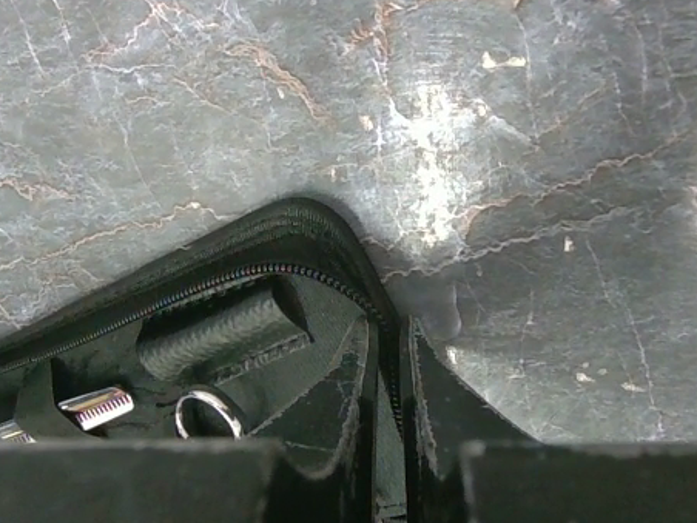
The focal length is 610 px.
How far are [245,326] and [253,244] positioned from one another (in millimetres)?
22

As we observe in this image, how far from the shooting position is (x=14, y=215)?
8.17 inches

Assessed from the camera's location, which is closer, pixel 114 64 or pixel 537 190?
pixel 537 190

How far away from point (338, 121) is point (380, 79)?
0.048 ft

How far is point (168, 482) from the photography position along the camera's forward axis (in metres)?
0.036

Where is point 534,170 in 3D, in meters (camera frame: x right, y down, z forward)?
(0.040, -0.020, 0.126)

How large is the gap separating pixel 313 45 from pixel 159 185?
6.4 centimetres

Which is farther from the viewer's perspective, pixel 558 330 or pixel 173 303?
pixel 173 303

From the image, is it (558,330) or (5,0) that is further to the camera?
(5,0)

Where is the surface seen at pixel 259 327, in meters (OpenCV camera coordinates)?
(-0.023, 0.017, 0.162)

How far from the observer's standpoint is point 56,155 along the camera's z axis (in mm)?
189

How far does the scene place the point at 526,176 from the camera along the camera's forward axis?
128 mm

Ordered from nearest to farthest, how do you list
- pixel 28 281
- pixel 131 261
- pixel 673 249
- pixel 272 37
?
pixel 673 249 < pixel 272 37 < pixel 131 261 < pixel 28 281

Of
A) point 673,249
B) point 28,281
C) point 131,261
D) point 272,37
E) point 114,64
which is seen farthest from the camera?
point 28,281

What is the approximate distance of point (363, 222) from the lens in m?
0.150

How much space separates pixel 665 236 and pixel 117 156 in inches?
5.75

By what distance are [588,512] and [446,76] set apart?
10.9cm

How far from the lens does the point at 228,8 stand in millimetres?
145

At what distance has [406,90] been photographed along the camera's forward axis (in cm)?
13.3

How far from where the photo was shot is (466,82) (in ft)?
0.415

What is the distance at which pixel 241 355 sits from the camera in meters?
0.171

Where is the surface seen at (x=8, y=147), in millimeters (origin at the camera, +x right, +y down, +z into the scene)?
(-106, -36, 197)

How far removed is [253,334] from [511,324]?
6.8 cm
